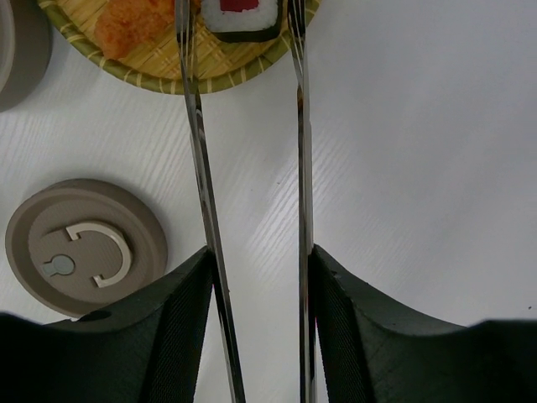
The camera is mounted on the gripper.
Compute the distance along the gripper's forward axis from the finger tips to the woven plate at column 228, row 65. [cm] Reply in plain English. Approximately 11.9cm.
For alignment with the woven plate, what lateral step should the arm take? [cm] Reply in plain English. Maybe 2.1cm to the left.
